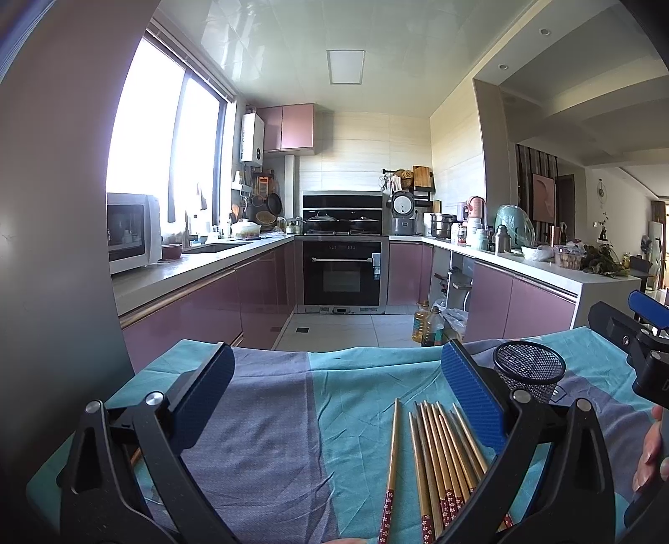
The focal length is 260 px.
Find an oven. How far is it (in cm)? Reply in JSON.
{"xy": [345, 270], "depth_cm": 247.9}
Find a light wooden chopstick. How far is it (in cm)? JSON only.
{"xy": [421, 482], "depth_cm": 16.5}
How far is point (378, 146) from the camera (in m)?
2.726
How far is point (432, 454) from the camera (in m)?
0.198
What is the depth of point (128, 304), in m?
0.426
